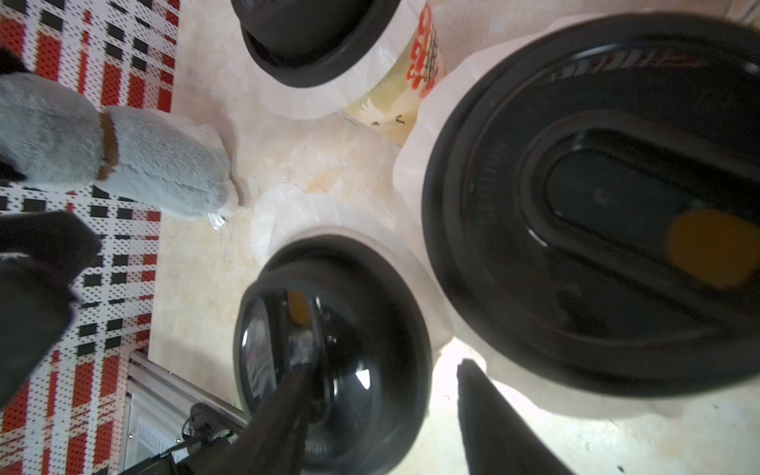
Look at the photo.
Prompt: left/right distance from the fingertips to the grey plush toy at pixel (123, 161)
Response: Left: 30.8cm

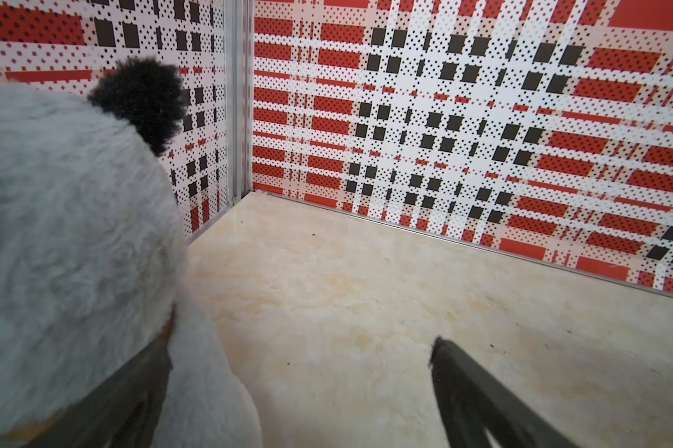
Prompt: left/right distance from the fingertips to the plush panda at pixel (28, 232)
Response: Left: 7.0cm

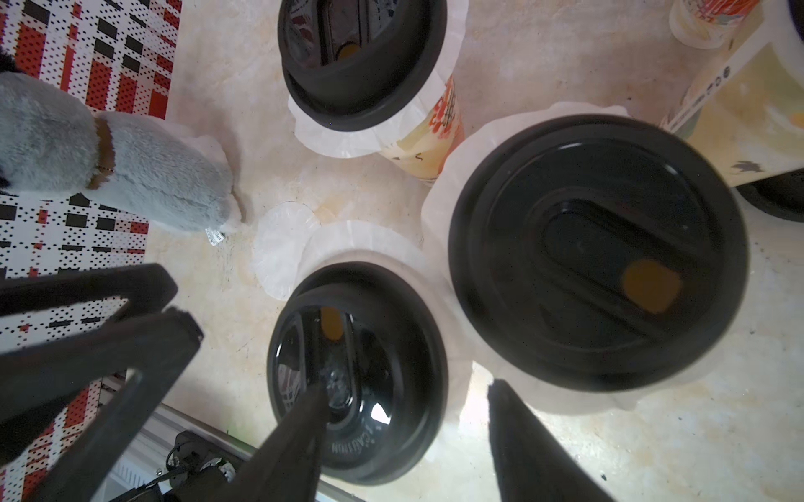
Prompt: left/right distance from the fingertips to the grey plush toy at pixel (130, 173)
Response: Left: 31.2cm

